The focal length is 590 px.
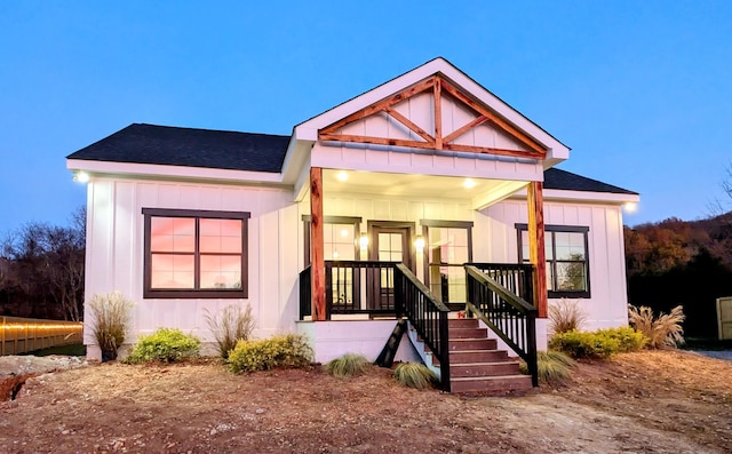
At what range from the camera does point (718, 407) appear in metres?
7.12

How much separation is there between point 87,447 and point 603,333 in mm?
8455

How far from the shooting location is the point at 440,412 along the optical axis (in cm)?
637

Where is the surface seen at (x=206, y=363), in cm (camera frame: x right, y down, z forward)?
(-252, 215, 929)

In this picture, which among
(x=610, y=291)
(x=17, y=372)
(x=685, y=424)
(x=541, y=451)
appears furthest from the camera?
(x=610, y=291)

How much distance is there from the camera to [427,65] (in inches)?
364

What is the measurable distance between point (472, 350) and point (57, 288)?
28002mm

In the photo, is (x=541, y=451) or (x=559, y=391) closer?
(x=541, y=451)

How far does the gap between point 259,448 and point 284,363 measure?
3.08 metres

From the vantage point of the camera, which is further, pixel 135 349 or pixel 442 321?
pixel 135 349

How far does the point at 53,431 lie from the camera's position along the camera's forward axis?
5688mm

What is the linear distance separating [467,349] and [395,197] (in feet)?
13.2

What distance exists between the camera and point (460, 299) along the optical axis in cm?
1169

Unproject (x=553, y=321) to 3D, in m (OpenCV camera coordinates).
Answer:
(3.63, 1.84, 11.41)

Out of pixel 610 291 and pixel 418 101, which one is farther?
pixel 610 291

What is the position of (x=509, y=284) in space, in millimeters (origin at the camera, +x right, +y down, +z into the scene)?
(2409, 960, 9859)

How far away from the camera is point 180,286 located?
405 inches

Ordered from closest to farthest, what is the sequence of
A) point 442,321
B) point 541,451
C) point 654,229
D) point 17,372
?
point 541,451 → point 442,321 → point 17,372 → point 654,229

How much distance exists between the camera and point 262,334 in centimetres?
1054

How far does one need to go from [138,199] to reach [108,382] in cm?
351

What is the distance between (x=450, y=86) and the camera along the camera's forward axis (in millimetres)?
9453

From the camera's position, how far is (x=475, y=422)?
603cm

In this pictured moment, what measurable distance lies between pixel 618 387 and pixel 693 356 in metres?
4.04
